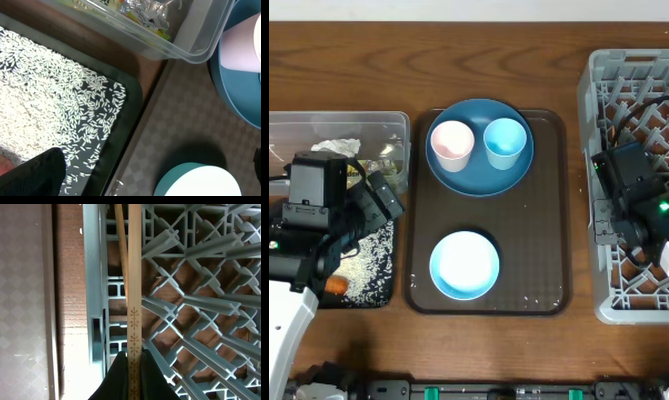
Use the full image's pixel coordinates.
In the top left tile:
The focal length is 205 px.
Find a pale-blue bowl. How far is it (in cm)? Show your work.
Position in the image: (200, 184)
Edges: (160, 180), (235, 180)
Size in pixels = 235 - 160 = 75 px
Real size ≈ 9.4 cm
Depth = focal length × real size / size in pixels = 205 × 9.4 / 75 = 25.7 cm
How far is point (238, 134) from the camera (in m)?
0.32
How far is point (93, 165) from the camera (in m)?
0.24
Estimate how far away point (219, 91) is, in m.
0.28
